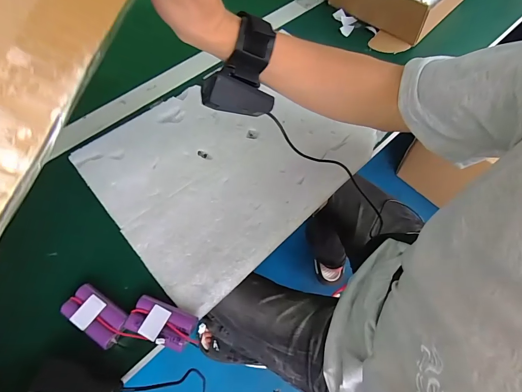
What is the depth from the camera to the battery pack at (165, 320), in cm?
32.8
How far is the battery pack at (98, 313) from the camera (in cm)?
33.4
